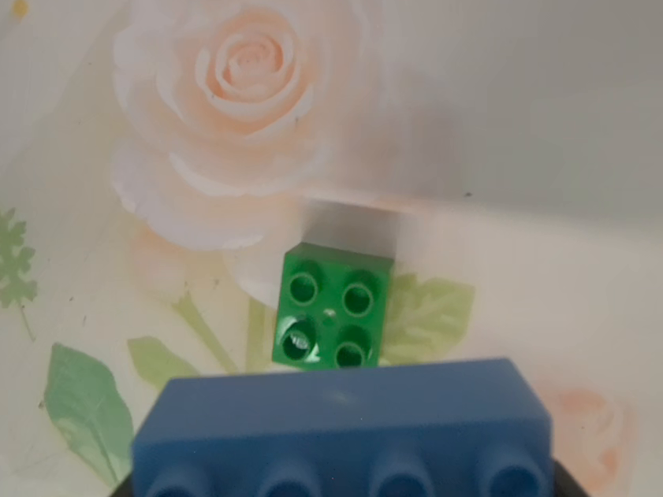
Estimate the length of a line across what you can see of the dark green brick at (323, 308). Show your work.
Physical size ≈ 3.2 cm
Edge pixels: (279, 302), (384, 318)
Apparent size = sqrt((384 - 279)^2 + (318 - 302)^2) = 106 px
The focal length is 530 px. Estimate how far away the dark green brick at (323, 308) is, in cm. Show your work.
Depth = focal length * physical size / apparent size = 530 * 3.2 / 106 = 16.0 cm
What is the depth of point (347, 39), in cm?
17.3
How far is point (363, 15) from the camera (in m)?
0.172
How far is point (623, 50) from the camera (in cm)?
15.9
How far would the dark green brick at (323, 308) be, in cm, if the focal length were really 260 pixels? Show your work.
Depth = focal length * physical size / apparent size = 260 * 3.2 / 106 = 7.8 cm
